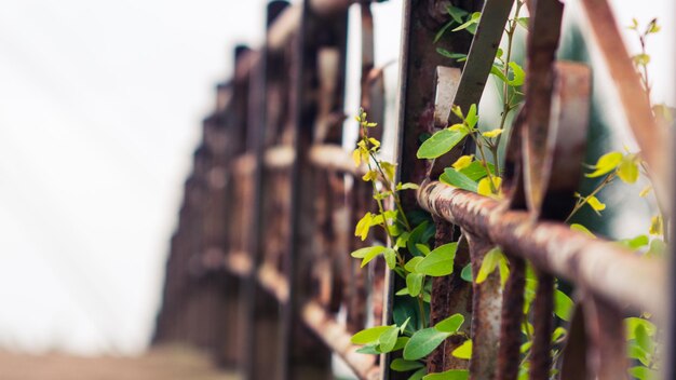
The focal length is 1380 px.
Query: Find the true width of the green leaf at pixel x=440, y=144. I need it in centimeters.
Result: I'd say 2.6 cm.
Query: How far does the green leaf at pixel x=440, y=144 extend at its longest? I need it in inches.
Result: Around 2.3 in long.
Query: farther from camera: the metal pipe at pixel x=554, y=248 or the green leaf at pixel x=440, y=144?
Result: The green leaf is further.
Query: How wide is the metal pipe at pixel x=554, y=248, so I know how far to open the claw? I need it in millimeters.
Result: Looks like 45 mm.
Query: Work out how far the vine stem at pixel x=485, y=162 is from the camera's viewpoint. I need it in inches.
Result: 60.7 in from the camera.
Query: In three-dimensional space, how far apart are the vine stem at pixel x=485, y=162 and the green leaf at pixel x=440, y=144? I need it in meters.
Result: approx 0.060 m
